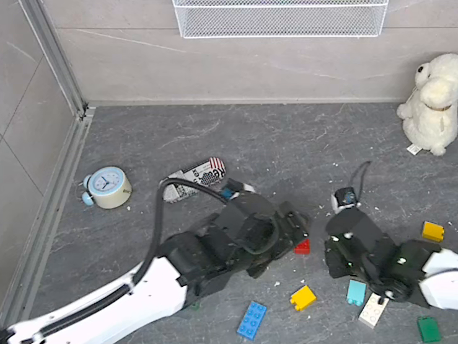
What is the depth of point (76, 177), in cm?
108.7
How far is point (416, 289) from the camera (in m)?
0.590
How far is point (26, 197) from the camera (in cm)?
105.3
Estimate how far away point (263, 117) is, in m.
1.206
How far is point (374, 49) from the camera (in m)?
1.140
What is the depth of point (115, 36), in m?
1.104
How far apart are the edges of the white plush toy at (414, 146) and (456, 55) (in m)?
0.231
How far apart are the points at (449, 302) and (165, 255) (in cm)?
36.1
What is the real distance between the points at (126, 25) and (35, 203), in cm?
47.8
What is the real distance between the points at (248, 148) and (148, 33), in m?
0.372
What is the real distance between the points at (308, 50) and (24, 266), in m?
0.827
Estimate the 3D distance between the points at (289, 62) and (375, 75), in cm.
23.5
